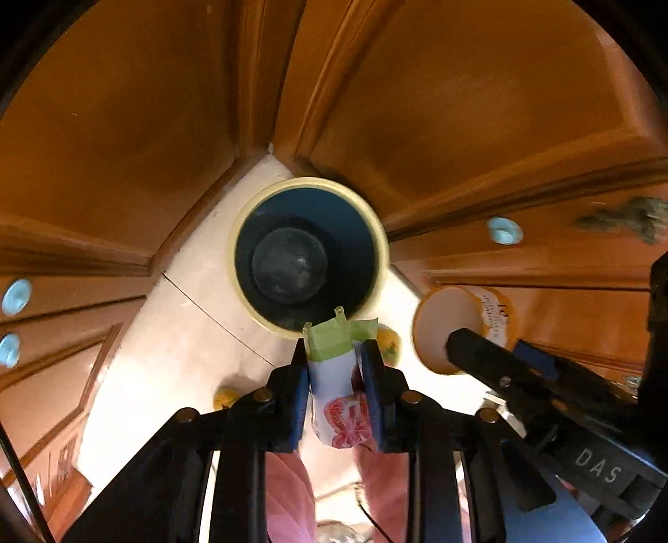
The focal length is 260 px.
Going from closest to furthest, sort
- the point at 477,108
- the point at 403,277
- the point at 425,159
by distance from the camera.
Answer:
the point at 477,108 < the point at 425,159 < the point at 403,277

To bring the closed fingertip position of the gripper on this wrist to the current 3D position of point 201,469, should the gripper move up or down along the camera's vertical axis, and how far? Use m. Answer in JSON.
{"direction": "down", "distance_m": 0.019}

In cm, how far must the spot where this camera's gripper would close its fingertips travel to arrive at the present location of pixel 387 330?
54.0

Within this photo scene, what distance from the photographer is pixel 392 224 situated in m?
0.436

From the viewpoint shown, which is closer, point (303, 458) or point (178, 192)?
point (178, 192)

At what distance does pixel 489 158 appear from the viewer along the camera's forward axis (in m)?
0.194

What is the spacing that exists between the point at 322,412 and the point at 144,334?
0.573 m

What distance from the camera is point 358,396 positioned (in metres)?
0.102

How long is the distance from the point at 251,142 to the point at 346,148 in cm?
18.6

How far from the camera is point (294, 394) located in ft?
0.266

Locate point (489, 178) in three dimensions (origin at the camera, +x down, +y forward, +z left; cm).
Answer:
(-10.7, 21.4, -16.2)

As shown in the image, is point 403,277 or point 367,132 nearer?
point 367,132

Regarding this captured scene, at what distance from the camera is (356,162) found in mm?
361

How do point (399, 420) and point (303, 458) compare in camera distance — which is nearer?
point (399, 420)

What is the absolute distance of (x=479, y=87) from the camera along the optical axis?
0.140 metres

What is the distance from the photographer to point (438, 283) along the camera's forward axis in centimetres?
53.6

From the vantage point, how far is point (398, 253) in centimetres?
49.6

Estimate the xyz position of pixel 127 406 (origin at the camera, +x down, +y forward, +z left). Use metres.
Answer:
(0.314, 0.446, 0.524)

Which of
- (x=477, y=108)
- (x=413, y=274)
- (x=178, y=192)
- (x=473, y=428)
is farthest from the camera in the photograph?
(x=413, y=274)

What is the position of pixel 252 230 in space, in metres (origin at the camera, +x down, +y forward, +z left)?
(-0.095, 0.445, 0.144)

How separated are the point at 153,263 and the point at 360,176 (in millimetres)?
392

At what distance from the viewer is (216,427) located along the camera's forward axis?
2.56 inches

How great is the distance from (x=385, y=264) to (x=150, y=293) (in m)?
0.506

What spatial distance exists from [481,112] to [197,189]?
0.408 metres

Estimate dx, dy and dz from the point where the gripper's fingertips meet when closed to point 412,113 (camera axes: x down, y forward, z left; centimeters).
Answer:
(-21.1, 8.6, -8.3)

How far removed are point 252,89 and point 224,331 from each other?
48.0 centimetres

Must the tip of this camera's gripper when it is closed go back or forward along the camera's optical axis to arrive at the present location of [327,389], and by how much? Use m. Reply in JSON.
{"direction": "back", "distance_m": 0.031}
